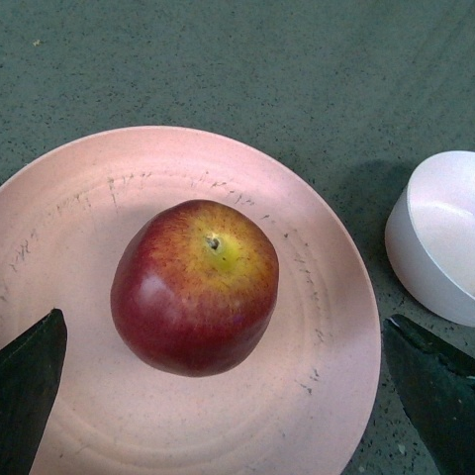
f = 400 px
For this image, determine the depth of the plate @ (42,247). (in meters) 0.231 m
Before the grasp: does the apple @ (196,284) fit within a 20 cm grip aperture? Yep
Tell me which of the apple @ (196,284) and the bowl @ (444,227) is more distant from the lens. The bowl
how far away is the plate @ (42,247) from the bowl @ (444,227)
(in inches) 11.0 in
